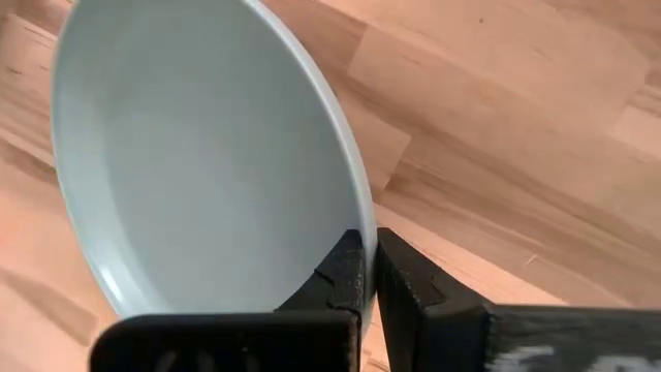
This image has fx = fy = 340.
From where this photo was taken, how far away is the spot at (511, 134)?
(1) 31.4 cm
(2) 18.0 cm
(2) 18.0 cm
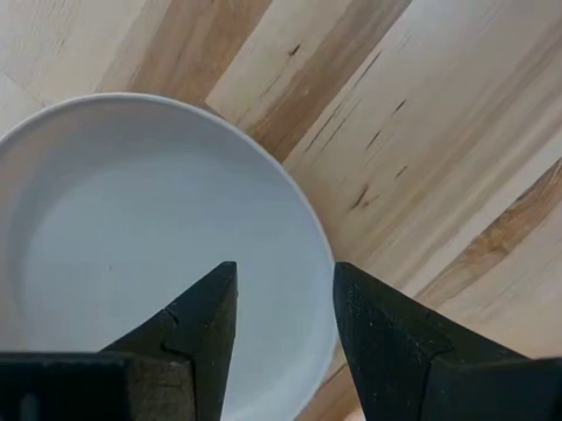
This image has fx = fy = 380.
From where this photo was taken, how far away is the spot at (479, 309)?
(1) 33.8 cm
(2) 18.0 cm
(2) 18.0 cm
